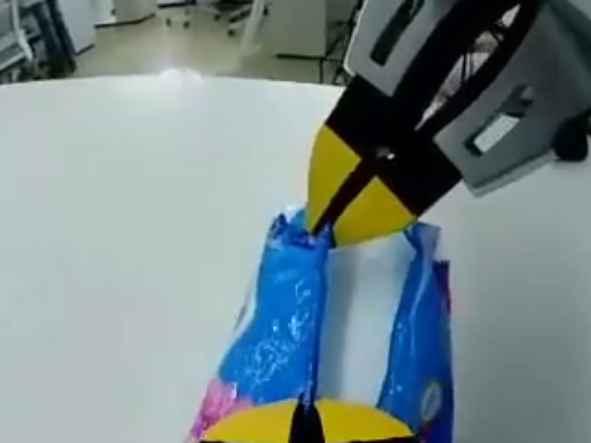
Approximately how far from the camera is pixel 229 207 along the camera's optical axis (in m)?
0.285

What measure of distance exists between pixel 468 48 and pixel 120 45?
3.946 meters

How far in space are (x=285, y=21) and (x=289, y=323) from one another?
2.720m

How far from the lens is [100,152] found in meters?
0.352

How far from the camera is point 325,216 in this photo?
153 mm

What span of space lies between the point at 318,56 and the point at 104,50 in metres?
2.116

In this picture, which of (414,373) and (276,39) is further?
(276,39)

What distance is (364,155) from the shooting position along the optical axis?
0.130m

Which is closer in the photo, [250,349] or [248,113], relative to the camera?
[250,349]

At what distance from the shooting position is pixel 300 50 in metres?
2.616

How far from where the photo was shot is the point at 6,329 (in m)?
0.202

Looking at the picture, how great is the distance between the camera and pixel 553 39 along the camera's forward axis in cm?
7.7

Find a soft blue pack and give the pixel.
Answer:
(342, 333)

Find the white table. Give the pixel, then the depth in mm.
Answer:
(56,268), 242 mm

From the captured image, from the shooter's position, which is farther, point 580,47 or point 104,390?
point 104,390

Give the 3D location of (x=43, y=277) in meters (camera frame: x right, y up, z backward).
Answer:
(-0.181, -0.039, -0.236)

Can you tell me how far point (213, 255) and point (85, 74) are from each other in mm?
3218

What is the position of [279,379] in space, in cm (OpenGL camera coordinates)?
(-0.6, -5.7, -13.3)

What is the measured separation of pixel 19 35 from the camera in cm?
195.3
